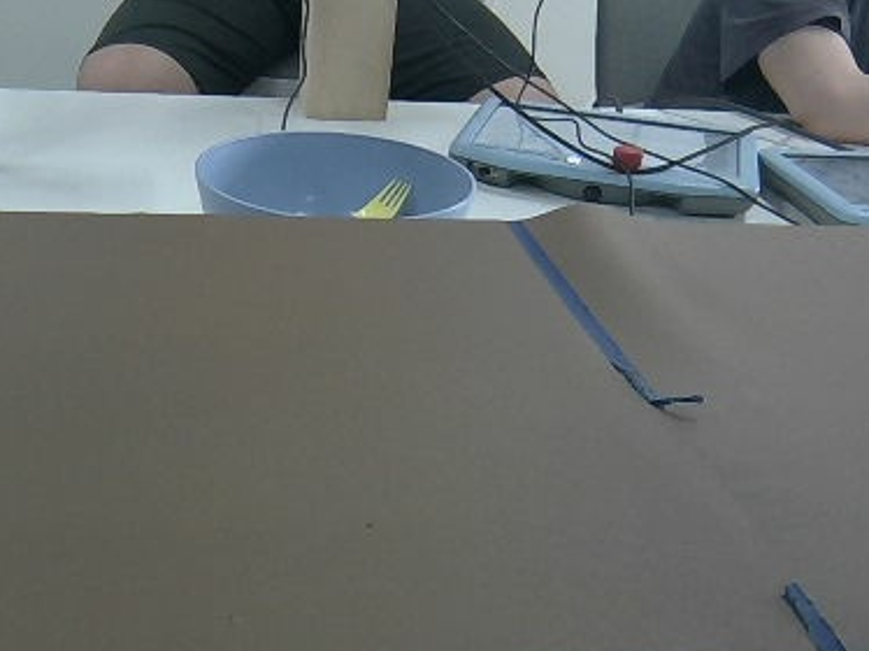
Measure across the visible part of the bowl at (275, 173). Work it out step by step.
Actual size: about 19.6 cm
Opposite edges: (196, 172), (472, 176)
Apparent size = sqrt((472 - 196)^2 + (176 - 172)^2) = 276 px
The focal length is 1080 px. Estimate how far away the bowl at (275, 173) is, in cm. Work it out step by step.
Depth = focal length * actual size / apparent size = 1080 * 19.6 / 276 = 76.7 cm
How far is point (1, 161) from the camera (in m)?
1.03
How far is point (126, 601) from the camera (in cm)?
35.5
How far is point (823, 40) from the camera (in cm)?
129.5
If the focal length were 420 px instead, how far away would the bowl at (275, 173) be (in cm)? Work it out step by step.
Depth = focal length * actual size / apparent size = 420 * 19.6 / 276 = 29.8 cm
